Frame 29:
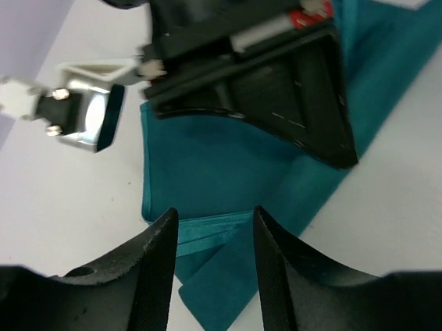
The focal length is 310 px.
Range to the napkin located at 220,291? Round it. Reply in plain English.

Approximately 8 inches.

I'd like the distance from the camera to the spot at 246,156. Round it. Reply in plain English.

The camera is 10 inches from the spot at 246,156.

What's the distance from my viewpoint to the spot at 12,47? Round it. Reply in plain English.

It's about 20 inches away.

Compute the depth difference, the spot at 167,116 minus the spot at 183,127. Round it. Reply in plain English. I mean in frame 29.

Around -5 inches, I think.

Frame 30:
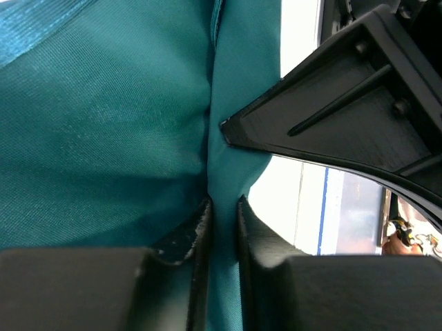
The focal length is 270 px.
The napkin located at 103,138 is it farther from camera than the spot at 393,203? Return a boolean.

false

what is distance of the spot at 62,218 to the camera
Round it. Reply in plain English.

That's 4 inches.

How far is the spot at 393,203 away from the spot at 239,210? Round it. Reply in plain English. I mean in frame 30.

roughly 25 inches

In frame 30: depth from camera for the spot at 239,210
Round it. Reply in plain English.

5 inches, roughly.

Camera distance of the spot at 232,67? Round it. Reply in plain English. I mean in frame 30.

Depth: 6 inches.

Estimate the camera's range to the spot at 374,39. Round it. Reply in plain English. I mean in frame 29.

I'd estimate 8 inches.

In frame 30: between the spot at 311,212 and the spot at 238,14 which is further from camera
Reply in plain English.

The spot at 311,212, I'd say.

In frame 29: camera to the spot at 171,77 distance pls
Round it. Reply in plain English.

Close to 6 inches.

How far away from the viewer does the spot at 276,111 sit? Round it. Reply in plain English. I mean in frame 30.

The spot at 276,111 sits about 5 inches away.

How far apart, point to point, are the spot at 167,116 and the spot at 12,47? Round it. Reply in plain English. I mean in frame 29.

20 inches or so.

